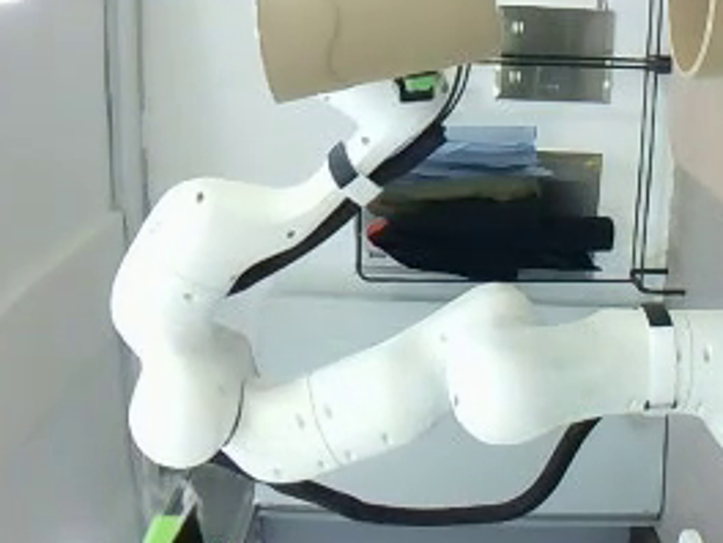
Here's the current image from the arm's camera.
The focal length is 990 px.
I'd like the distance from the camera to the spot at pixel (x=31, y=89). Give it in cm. 368.6cm
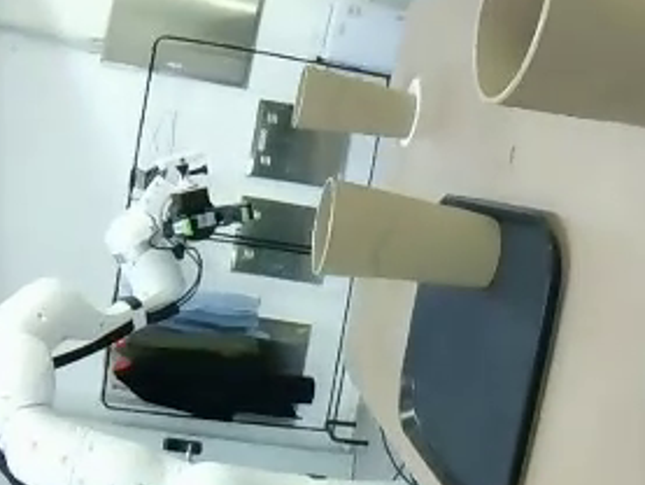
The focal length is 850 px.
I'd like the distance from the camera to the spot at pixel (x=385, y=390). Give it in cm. 107.1cm
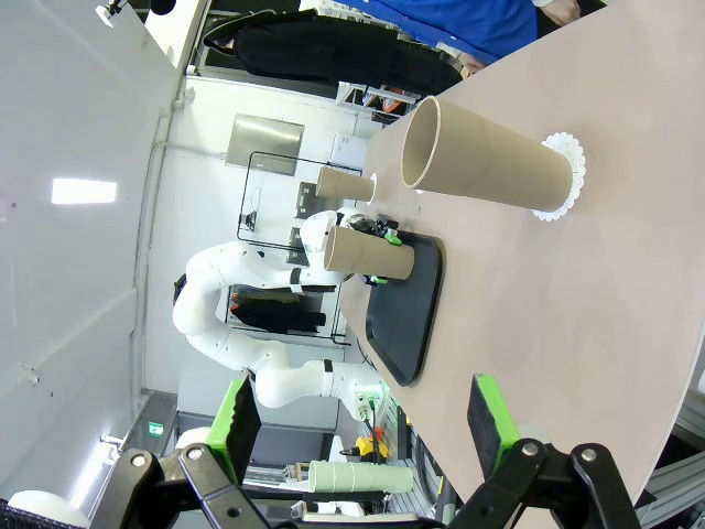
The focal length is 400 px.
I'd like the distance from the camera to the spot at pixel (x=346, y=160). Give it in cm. 487.1cm
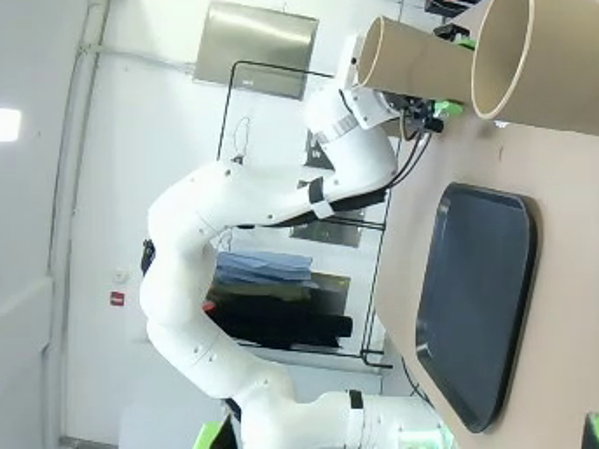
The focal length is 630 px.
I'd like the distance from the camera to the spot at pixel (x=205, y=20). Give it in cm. 494.9cm
